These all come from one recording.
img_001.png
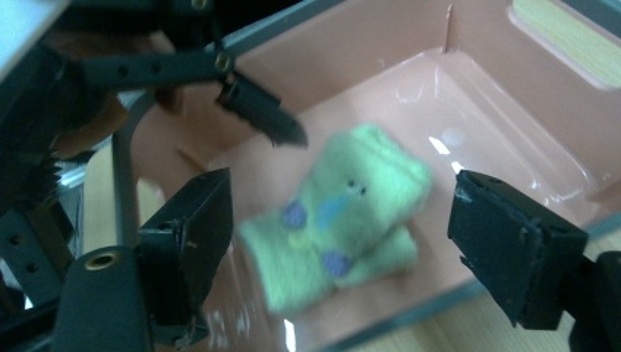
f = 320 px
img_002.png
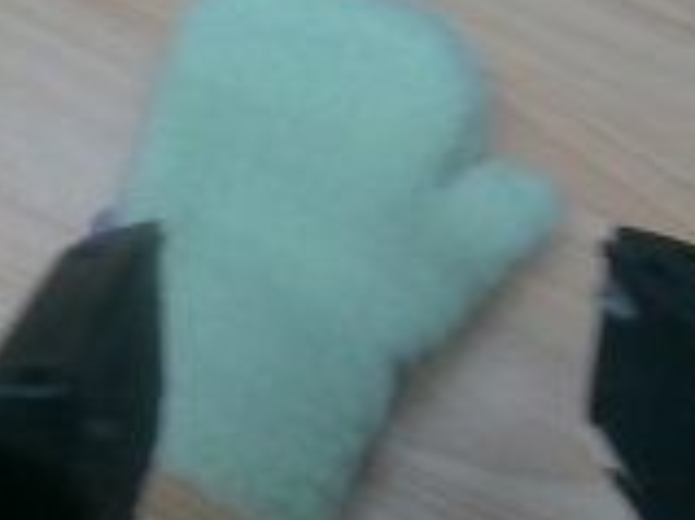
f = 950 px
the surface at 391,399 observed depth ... 18.5 centimetres.
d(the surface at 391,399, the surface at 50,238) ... 7.9 centimetres.
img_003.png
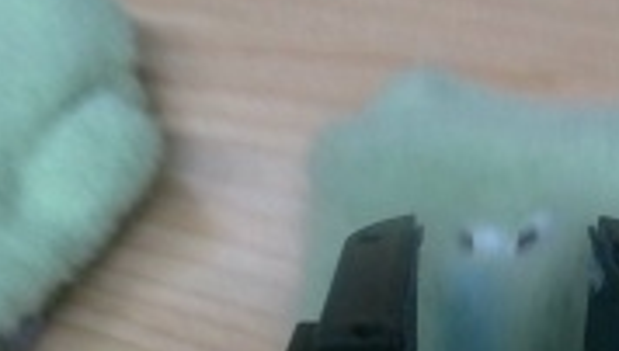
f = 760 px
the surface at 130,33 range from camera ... 16.7 centimetres.
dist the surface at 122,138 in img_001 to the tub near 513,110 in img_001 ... 26.9 centimetres.
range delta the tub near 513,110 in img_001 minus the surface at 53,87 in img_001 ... 14.3 centimetres.
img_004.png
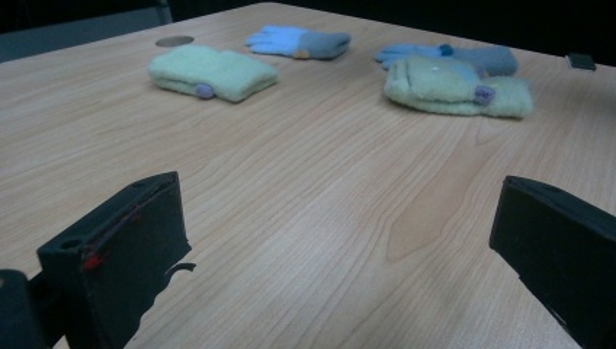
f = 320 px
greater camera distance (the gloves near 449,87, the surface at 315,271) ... The gloves near 449,87.
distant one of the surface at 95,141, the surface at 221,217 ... The surface at 95,141.
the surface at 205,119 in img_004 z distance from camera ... 25.4 centimetres.
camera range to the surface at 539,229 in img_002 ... 19.2 centimetres.
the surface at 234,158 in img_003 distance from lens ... 16.6 centimetres.
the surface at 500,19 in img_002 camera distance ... 23.2 centimetres.
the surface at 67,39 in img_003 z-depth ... 15.7 centimetres.
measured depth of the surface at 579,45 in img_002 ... 22.9 centimetres.
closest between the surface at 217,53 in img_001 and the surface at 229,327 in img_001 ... The surface at 217,53 in img_001.
